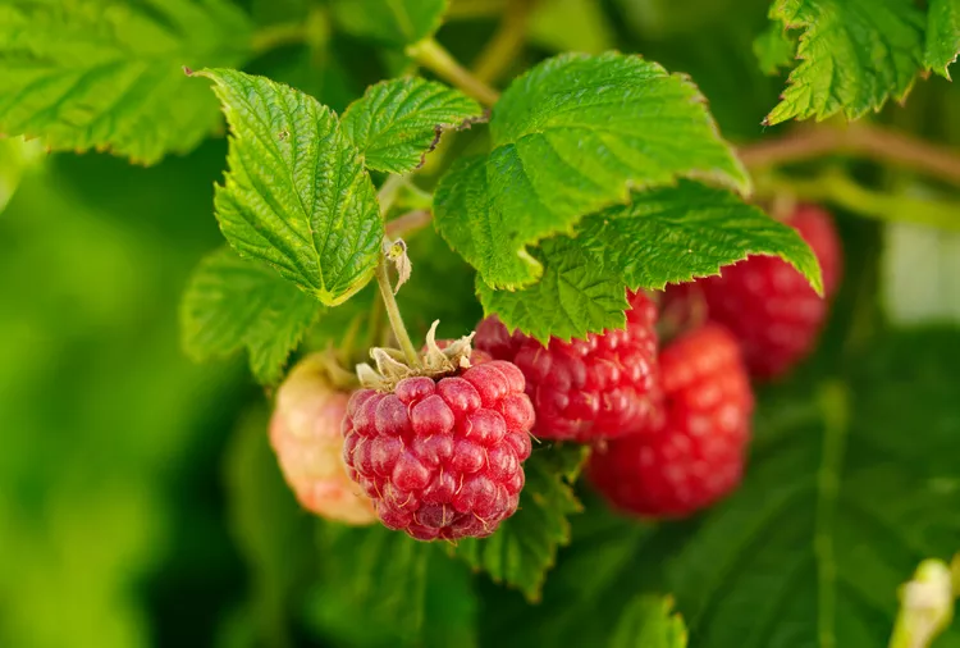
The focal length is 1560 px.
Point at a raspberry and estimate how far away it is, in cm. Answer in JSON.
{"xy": [442, 450], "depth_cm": 15.5}
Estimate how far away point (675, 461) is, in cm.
22.5
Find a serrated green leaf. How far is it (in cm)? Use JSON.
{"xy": [575, 156], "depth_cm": 15.0}
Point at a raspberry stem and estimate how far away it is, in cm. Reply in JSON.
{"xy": [394, 313], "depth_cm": 15.4}
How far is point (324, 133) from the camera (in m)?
0.155
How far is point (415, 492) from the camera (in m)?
0.155
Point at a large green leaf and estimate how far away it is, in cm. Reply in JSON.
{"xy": [641, 258], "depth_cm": 16.0}
